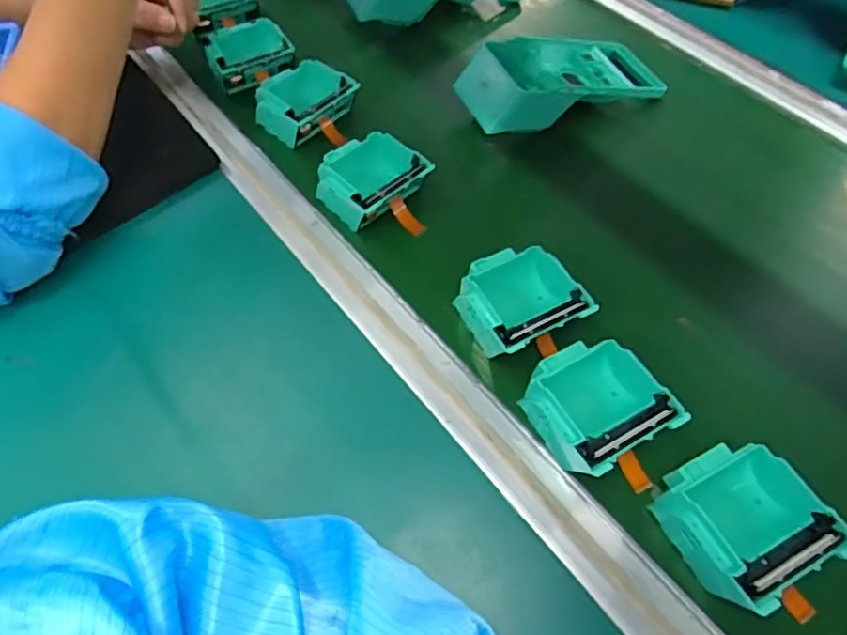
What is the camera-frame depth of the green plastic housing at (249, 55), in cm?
58.8
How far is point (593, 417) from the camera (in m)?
0.36
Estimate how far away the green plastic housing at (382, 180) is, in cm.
49.0
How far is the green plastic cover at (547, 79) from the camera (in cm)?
55.1
